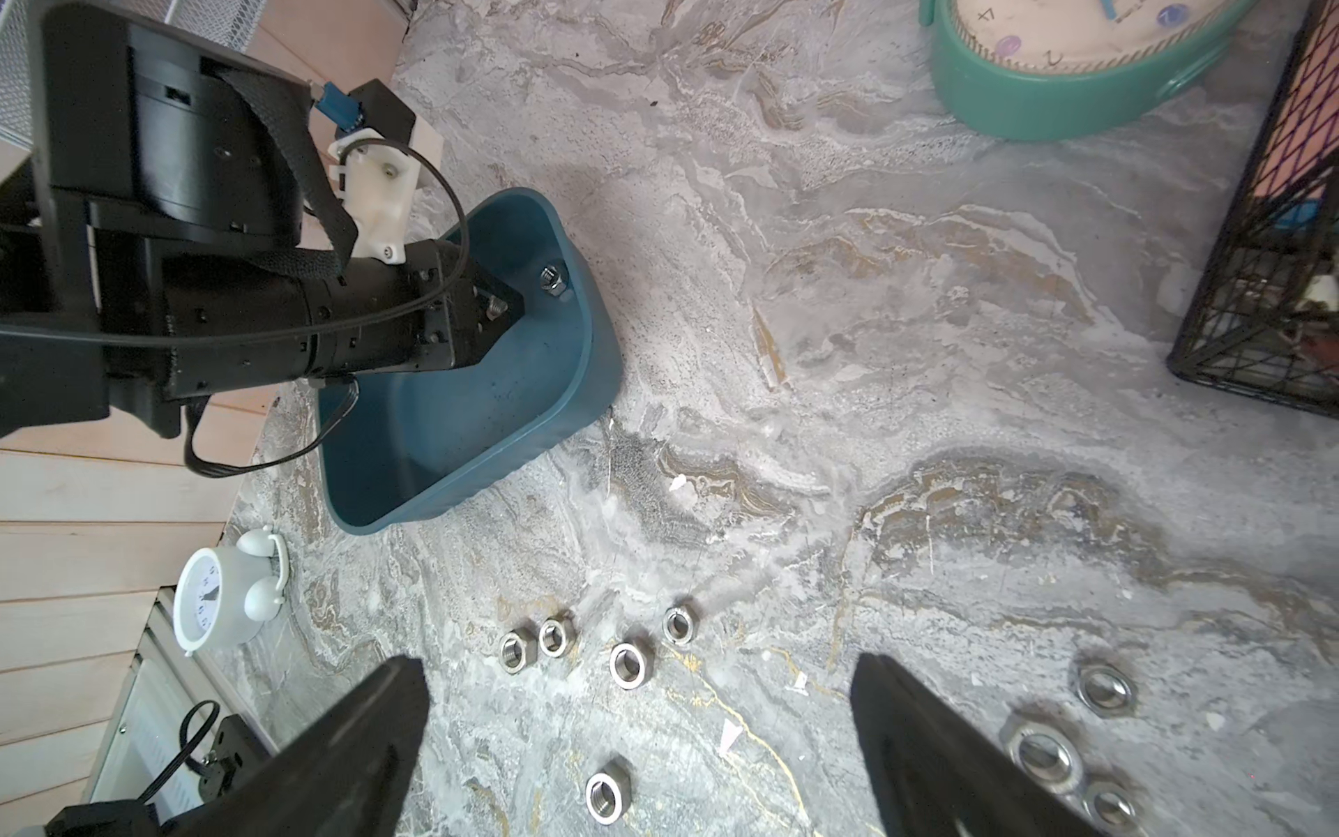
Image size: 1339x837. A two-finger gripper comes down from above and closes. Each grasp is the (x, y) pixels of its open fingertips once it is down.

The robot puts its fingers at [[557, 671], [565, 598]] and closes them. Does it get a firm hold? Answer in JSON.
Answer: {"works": true}

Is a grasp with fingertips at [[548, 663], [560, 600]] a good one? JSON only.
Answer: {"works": true}

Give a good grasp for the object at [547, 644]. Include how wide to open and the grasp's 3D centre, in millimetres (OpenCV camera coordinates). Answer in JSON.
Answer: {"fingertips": [[553, 597], [569, 673]], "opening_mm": 46, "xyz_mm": [-54, 138, 312]}

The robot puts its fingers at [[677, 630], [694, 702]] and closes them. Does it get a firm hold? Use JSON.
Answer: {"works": false, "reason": "finger_hits_object"}

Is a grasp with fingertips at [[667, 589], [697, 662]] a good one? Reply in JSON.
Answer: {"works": true}

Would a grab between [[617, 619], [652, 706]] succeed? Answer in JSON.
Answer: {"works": true}

